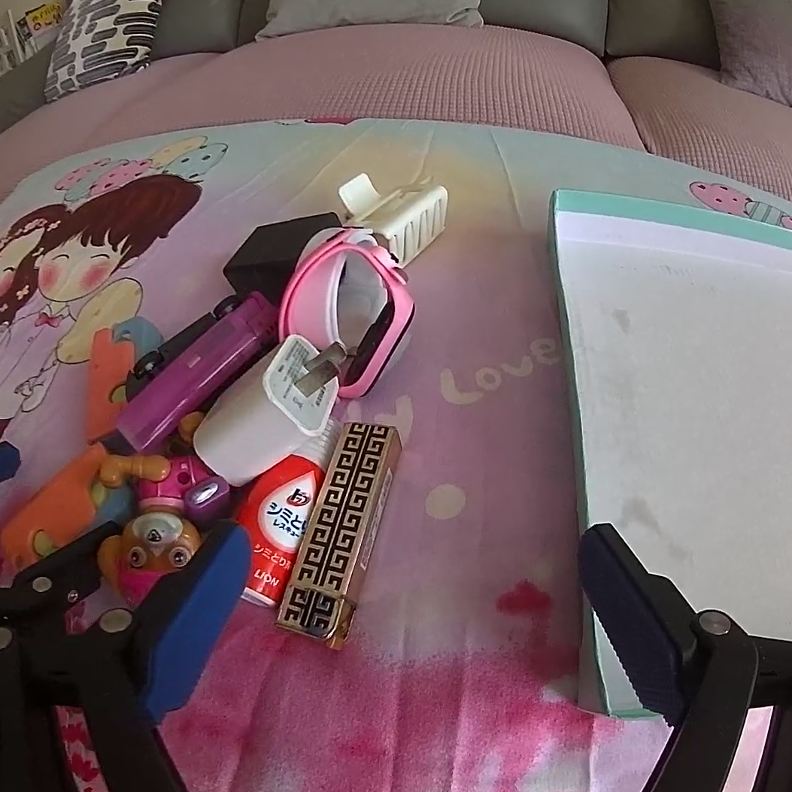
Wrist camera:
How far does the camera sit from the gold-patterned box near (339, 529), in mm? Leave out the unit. 147
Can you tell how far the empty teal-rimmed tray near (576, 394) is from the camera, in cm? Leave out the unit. 15.0
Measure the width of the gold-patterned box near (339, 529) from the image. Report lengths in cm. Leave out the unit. 2.4
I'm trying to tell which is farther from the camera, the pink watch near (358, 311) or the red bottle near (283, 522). pink watch
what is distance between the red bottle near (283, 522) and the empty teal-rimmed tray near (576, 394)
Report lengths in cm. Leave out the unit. 10.7
